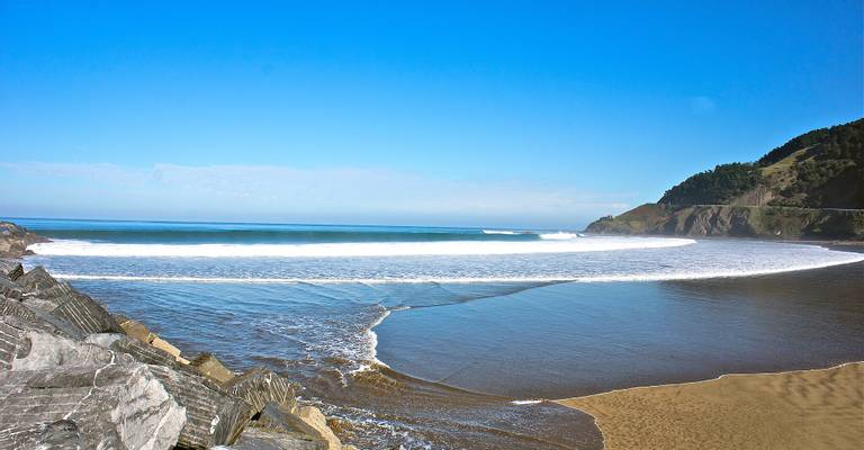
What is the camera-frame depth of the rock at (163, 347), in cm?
597.7
